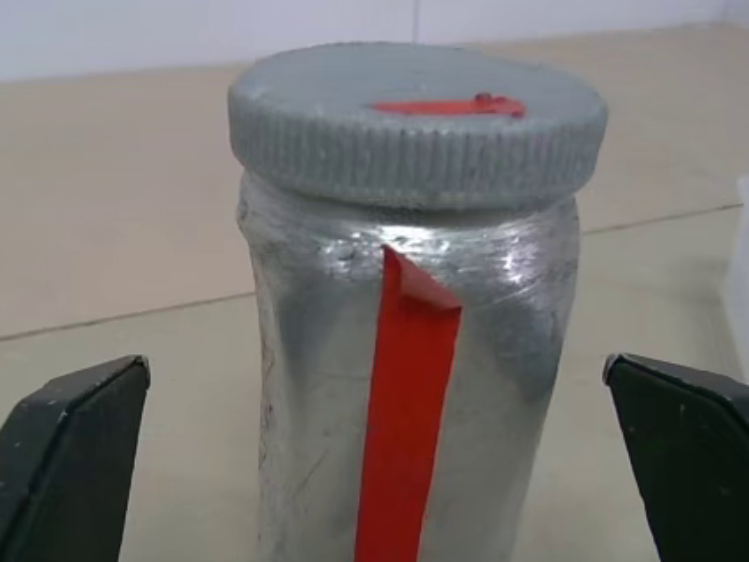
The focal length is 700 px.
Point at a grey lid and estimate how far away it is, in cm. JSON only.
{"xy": [305, 128], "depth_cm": 7.5}
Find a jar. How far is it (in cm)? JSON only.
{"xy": [427, 162], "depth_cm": 7.4}
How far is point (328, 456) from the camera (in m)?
0.097
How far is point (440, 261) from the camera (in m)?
0.079
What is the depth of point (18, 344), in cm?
23.0
